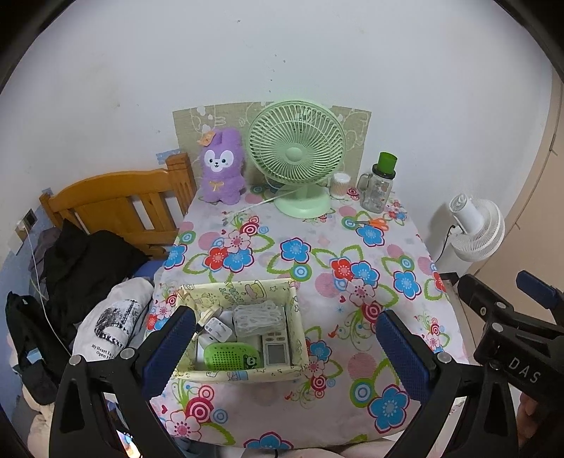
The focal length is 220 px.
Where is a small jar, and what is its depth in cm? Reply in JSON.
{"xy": [341, 185], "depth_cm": 63.6}
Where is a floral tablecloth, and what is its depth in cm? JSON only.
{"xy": [317, 267], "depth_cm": 49.0}
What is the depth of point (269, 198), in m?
0.66
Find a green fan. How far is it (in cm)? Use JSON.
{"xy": [296, 151], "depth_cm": 41.3}
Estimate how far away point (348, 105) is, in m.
0.52
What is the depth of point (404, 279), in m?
0.47
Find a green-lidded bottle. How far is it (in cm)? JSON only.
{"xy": [378, 186], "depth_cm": 56.7}
